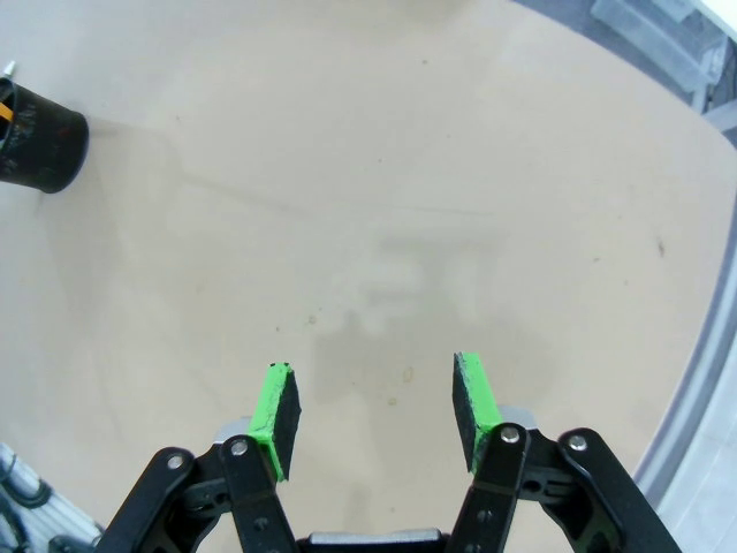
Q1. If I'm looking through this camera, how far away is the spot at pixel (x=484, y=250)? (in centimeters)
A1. 25.7cm

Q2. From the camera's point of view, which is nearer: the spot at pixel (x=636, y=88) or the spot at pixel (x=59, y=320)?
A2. The spot at pixel (x=636, y=88)

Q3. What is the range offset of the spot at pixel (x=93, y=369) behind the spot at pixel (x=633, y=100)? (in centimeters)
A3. 4.2cm

